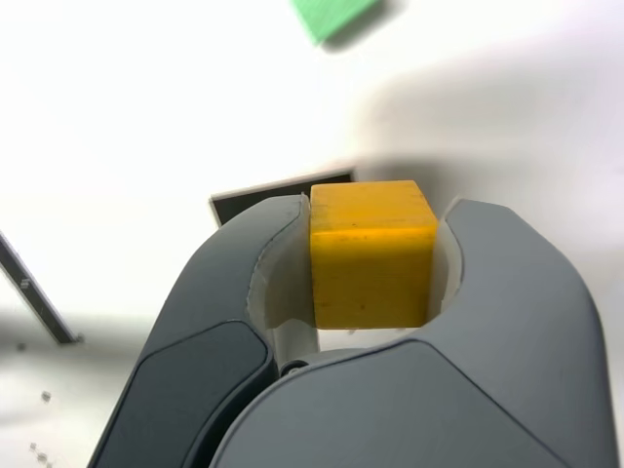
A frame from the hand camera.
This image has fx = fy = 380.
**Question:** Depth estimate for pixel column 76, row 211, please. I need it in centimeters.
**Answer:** 26.9

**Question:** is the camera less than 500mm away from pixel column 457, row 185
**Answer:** yes

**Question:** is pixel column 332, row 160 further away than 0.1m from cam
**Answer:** yes

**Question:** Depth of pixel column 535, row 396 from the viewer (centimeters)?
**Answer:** 5.3

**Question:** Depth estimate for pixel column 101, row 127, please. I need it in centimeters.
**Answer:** 23.8

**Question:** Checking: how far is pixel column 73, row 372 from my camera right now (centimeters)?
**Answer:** 35.6

